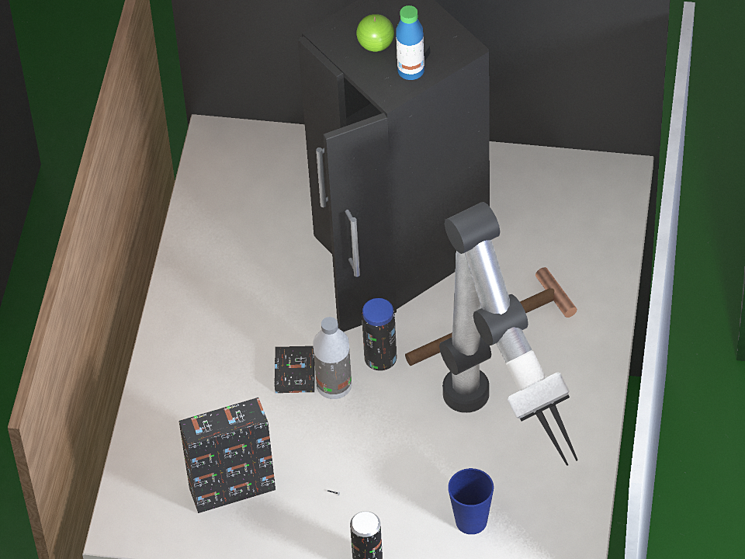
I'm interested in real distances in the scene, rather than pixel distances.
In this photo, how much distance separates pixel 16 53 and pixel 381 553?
1.795 meters

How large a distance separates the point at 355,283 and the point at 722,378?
1.220 m

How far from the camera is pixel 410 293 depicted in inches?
212.76

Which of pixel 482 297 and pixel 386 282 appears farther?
pixel 386 282

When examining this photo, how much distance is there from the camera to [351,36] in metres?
5.082

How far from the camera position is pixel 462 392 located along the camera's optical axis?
5237mm

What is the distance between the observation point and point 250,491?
16.881 feet

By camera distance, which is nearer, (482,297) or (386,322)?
(482,297)

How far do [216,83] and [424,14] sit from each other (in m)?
0.673

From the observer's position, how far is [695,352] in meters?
6.237

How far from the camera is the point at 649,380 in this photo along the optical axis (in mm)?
4770

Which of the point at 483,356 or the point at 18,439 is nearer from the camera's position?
the point at 18,439

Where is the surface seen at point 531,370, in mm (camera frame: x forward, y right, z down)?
(4895, 272, 156)

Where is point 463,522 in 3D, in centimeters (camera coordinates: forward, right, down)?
(506.5, 16.1, 43.0)

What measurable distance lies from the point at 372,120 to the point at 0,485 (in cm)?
155.1

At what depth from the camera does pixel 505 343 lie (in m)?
4.899

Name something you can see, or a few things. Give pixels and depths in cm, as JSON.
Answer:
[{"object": "box", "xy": [227, 455], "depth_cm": 503.7}, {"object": "cup", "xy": [471, 499], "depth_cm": 511.0}]

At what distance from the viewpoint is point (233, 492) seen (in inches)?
202.05
